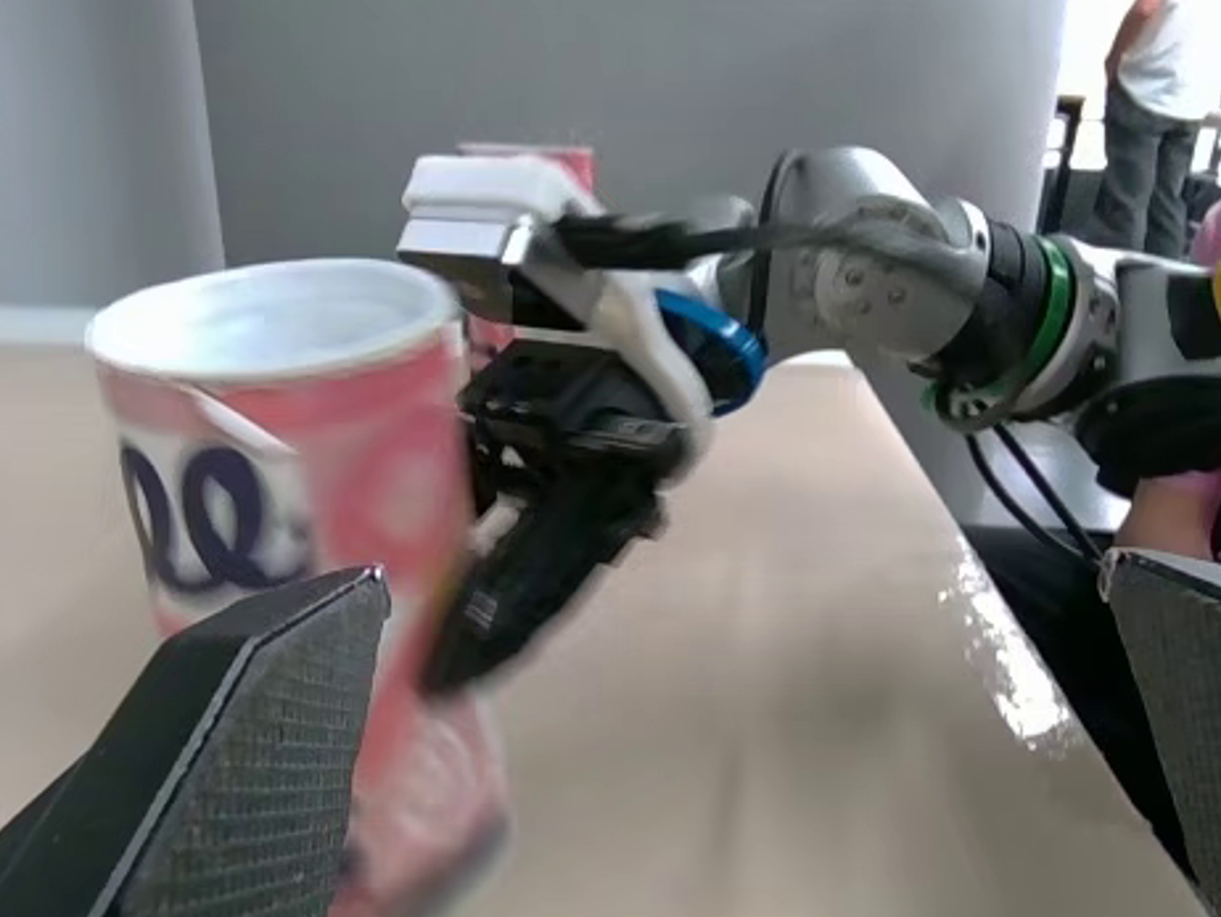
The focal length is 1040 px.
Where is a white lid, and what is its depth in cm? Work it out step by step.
Position in the image: (292, 321)
Endpoints: (88, 346), (452, 298)
Size in pixels = sqrt((452 - 88)^2 + (346 - 298)^2) = 367 px
Real size: about 6.8 cm
Distance from the camera = focal length * real size / size in pixels = 1040 * 6.8 / 367 = 19.3 cm
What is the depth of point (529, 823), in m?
0.29
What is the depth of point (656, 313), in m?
0.29
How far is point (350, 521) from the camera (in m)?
0.20
